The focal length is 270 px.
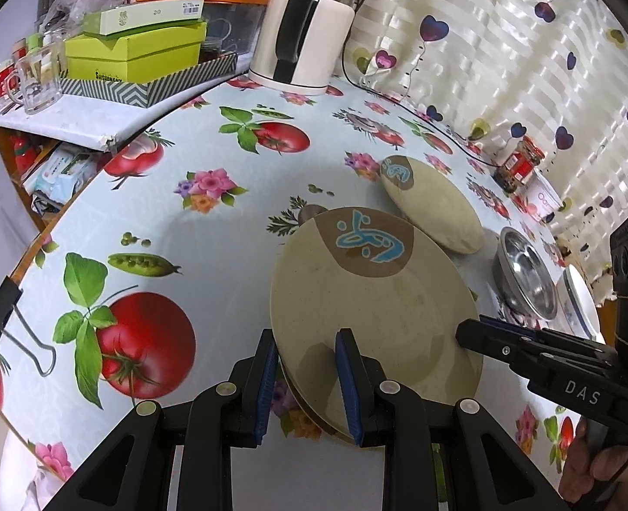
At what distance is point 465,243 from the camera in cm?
25.9

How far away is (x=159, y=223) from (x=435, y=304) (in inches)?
8.09

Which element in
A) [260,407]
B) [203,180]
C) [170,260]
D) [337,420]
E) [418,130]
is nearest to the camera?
[260,407]

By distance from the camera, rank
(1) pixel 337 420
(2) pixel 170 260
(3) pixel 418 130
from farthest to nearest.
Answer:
(3) pixel 418 130, (2) pixel 170 260, (1) pixel 337 420

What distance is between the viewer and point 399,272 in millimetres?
170

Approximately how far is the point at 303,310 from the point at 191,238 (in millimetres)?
104

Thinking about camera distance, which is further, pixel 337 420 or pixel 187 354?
pixel 187 354

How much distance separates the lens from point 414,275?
0.173m

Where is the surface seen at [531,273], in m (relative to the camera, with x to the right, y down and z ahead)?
(0.295, 0.019, 0.272)

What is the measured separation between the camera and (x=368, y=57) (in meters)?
0.449

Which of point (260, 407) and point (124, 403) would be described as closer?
point (260, 407)

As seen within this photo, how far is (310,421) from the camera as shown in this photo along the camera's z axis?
13.2cm

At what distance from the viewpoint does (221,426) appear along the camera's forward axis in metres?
0.058

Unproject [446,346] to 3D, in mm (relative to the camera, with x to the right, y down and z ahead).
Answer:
(87, 58, 151)

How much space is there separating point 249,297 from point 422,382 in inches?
4.67

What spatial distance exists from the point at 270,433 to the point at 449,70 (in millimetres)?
655

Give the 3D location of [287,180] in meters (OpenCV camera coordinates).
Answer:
(-0.024, -0.069, 0.240)

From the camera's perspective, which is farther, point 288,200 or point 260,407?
point 288,200

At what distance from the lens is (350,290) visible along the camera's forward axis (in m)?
0.149

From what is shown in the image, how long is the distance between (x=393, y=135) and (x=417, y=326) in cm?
34.1

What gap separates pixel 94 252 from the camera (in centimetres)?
14.4

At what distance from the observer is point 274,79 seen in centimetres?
35.4

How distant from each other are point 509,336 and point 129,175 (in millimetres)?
309
